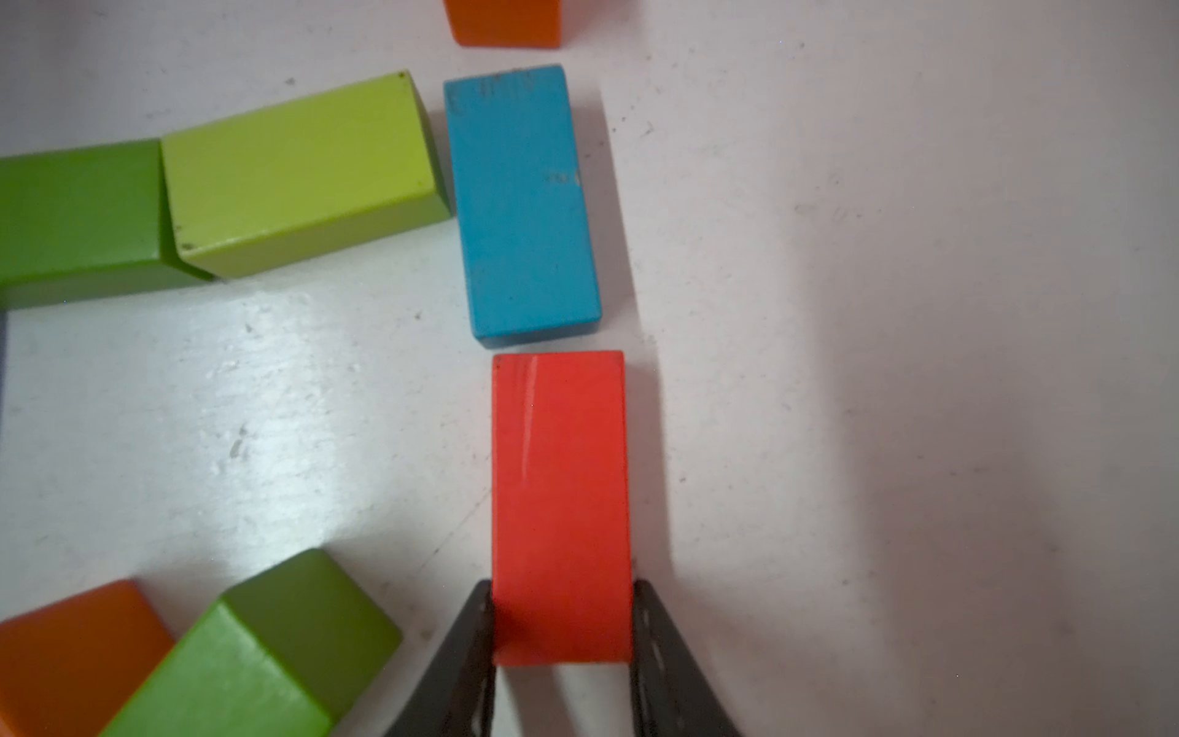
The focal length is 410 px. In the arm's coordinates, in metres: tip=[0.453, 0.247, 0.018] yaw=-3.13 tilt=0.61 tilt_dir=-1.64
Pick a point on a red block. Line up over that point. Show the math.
Red block: pixel (557, 485)
Spot straight below the gripper: (572, 603)
Gap right in the picture ≈ -0.005 m
Gap up in the picture ≈ 0.026 m
Picture right, in the arm's axes = (cos(yaw), sin(yaw)) = (cos(-3.13), sin(-3.13)) = (-1.000, -0.012)
Picture up, in the arm's axes = (-sin(yaw), cos(yaw)) = (0.012, -1.000)
Move = gap right * picture right + gap up * picture up = -0.005 * (-1.000, -0.012) + 0.026 * (0.012, -1.000) = (0.005, -0.026) m
Target = tip + move = (0.453, 0.247) + (0.005, -0.026) = (0.458, 0.221) m
Distance to move = sqrt(0.005^2 + (-0.026)^2) = 0.026 m
Lined up already (within 0.02 m)? 0.026 >= 0.02, so no
